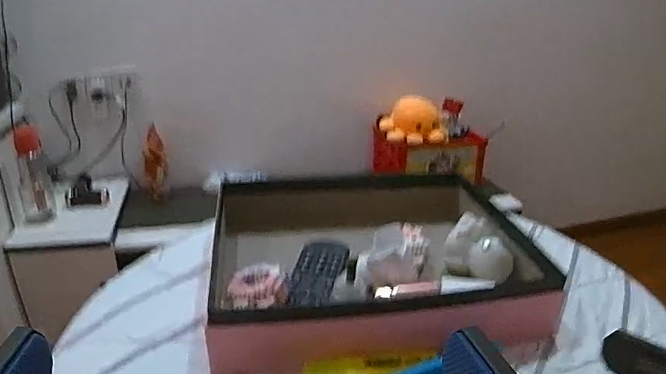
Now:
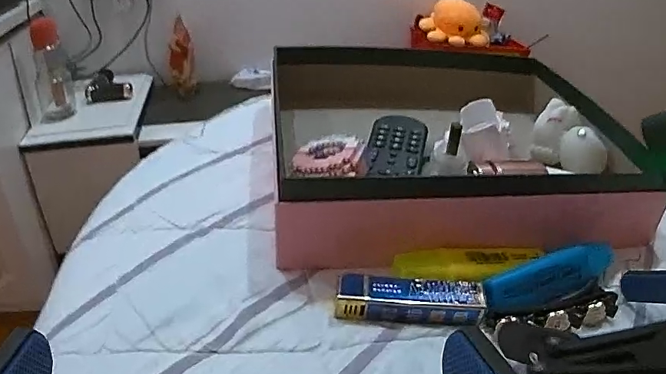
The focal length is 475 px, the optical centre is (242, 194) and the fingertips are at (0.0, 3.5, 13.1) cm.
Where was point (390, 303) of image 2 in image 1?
out of view
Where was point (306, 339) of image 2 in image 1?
out of view
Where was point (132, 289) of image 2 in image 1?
out of view
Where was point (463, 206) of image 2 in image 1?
[364, 322]
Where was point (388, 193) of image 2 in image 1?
[298, 316]
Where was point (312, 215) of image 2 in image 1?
[236, 335]
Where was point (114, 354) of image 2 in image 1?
out of view
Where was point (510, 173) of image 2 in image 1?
[404, 295]
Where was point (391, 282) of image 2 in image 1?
out of view
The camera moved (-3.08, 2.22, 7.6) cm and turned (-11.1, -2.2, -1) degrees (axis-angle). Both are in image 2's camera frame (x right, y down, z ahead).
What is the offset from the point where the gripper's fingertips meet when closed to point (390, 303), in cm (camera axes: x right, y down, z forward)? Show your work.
Same point in image 1: out of view, so can't triangulate
Estimated depth ≈ 22.0 cm
Right of the camera ≈ 7.2 cm
Down from the camera ≈ 5.3 cm
Offset = (right, down, depth) - fingertips = (7.2, 5.3, 22.0) - (0.0, 3.5, 13.1) = (7.2, 1.8, 8.9) cm
Is that point where the fingertips would close? no
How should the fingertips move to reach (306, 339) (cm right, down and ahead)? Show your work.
Same point in image 1: out of view, so can't triangulate
Estimated depth ≈ 21.8 cm
Right of the camera ≈ 3.1 cm
Down from the camera ≈ 6.9 cm
Offset = (right, down, depth) - fingertips = (3.1, 6.9, 21.8) - (0.0, 3.5, 13.1) = (3.1, 3.4, 8.7) cm
Is that point where the fingertips would close? no
